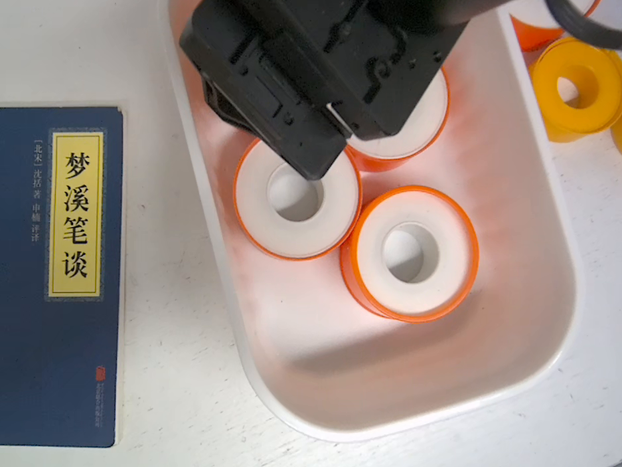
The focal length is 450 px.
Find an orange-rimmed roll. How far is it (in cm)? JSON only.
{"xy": [411, 249], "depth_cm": 26.8}
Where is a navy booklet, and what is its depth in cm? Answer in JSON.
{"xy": [12, 210], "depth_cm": 26.2}
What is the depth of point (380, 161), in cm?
24.7
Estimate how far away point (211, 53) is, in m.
0.136
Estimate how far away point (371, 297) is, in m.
0.243
